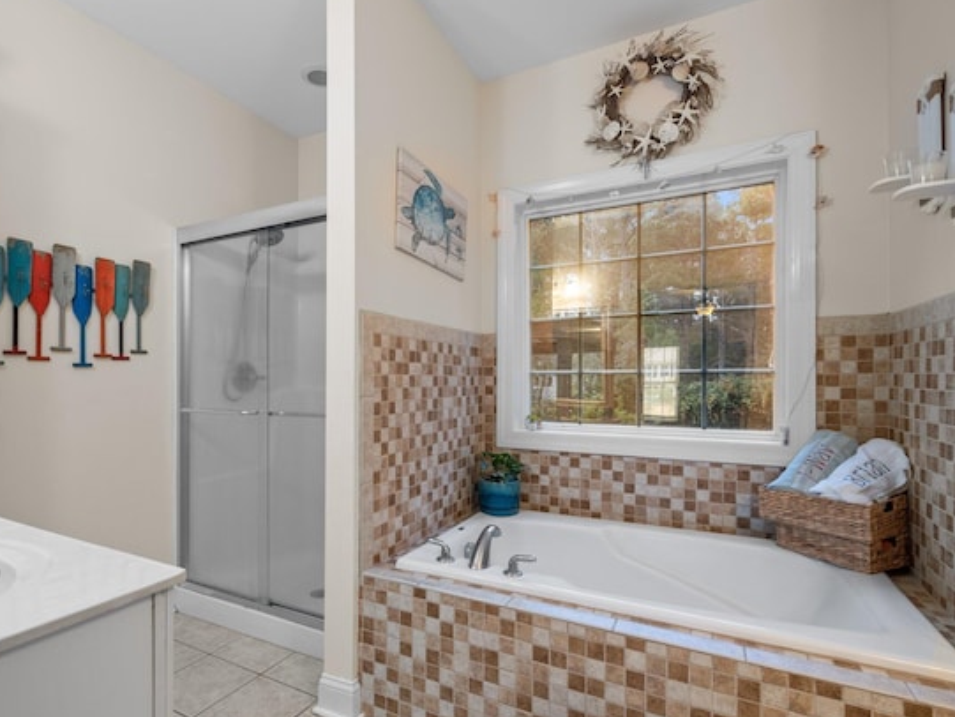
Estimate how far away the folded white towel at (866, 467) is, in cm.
161.1
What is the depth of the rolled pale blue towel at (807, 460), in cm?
176.8
